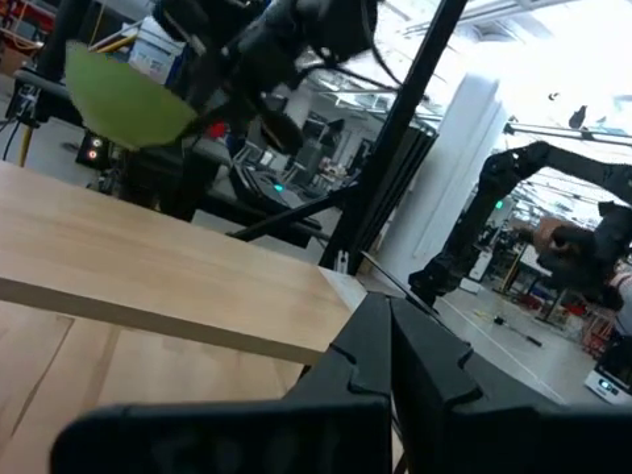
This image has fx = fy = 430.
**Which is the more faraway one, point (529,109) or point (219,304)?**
point (529,109)

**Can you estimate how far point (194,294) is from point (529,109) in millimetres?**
roughly 4465mm

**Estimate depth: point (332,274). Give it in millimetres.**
roughly 468mm

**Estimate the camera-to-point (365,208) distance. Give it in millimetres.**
roughly 839mm

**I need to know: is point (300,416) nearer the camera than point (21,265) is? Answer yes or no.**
yes

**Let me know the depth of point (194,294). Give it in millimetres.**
roughly 289mm

